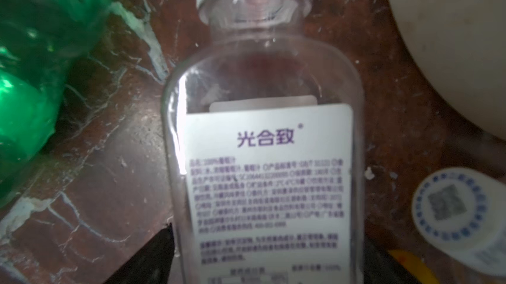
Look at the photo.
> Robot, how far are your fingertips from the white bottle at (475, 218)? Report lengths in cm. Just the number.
8.0
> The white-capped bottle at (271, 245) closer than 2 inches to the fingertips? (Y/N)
Y
